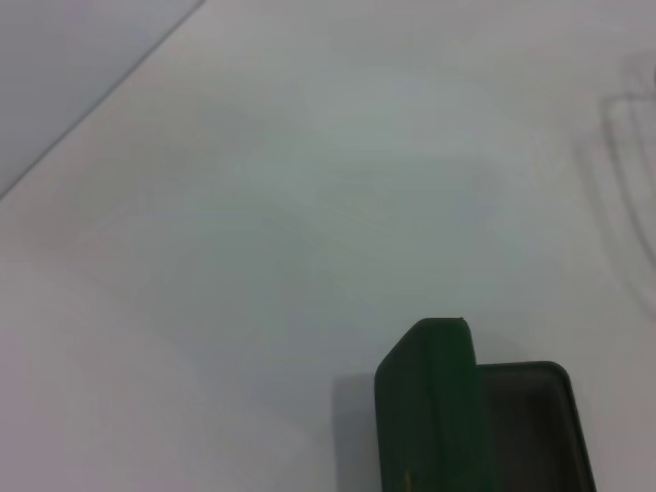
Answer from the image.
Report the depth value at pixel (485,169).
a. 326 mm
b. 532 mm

a

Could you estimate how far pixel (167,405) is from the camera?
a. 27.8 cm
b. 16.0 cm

a

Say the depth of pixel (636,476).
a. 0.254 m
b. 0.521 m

a

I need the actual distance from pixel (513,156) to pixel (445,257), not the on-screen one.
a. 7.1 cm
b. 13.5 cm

a

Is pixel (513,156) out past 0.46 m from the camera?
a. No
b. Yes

a

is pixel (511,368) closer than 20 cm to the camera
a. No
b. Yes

a

